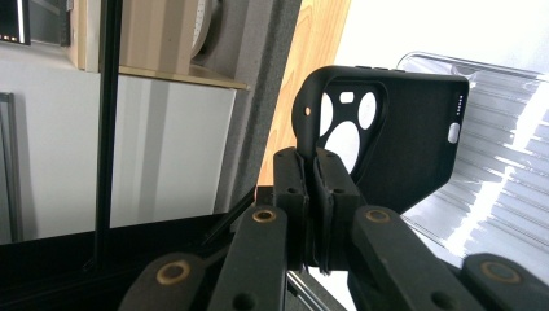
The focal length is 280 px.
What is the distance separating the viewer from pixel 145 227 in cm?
111.8

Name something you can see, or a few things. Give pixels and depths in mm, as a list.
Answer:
- case (402, 149): 154 mm
- ribbed tray (505, 188): 195 mm

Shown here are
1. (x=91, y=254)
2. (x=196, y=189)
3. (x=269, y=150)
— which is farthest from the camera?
(x=196, y=189)

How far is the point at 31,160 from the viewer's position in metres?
1.003

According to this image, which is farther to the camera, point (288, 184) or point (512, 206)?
point (512, 206)

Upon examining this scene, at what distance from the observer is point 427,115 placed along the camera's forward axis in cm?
16.3

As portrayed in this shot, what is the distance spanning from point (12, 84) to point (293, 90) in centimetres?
101.8

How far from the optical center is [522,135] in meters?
0.187

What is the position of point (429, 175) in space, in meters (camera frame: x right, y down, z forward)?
(0.100, 0.013, 0.182)

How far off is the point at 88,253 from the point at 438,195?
116.9 centimetres

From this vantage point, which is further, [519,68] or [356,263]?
[519,68]

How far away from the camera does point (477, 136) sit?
0.206 m

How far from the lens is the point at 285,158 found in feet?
0.336

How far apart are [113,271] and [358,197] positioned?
122.7cm

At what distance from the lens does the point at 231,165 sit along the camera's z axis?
5.097ft

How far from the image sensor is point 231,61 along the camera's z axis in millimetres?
1573

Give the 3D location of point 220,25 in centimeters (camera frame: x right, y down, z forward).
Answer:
(-31.9, -75.8, 163.2)

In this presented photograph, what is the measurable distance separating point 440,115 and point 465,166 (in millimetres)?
67
